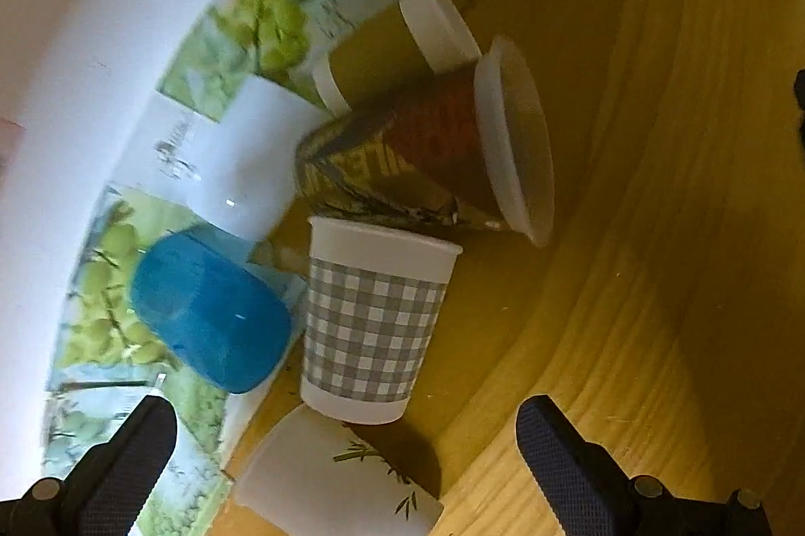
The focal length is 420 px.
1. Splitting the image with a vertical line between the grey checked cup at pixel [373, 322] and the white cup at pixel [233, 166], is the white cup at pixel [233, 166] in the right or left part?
Left.
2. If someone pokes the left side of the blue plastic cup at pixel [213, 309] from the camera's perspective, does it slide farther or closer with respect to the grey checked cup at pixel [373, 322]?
Closer.
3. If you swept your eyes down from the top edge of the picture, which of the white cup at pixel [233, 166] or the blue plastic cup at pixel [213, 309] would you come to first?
The white cup.
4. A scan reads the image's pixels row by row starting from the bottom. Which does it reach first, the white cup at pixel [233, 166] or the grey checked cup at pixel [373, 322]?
The grey checked cup.
